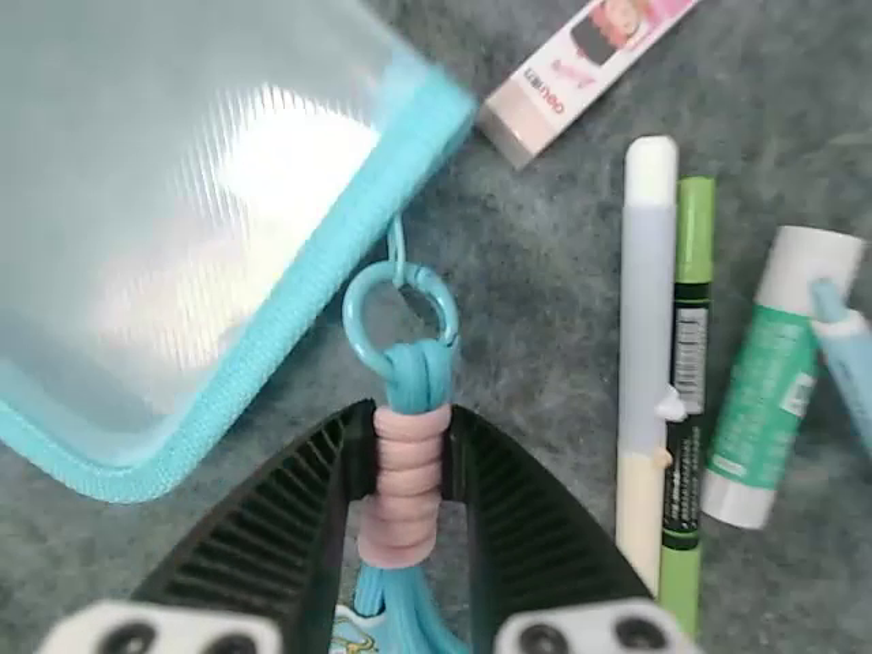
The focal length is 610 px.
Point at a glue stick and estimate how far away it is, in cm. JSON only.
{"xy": [770, 380], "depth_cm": 16.2}
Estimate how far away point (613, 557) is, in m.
0.086
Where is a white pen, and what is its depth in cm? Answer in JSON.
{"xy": [649, 342], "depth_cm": 16.6}
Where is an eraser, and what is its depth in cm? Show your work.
Position in the image: (585, 61)
Edges: (557, 31), (609, 87)
Size in the image = √((609 - 557)² + (87 - 31)²) = 76 px
Actual size ≈ 1.7 cm
Distance = focal length · actual size / size in the image = 610 · 1.7 / 76 = 13.6 cm
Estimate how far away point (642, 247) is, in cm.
15.9
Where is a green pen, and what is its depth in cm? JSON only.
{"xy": [687, 356], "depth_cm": 16.8}
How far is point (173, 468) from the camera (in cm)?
15.5
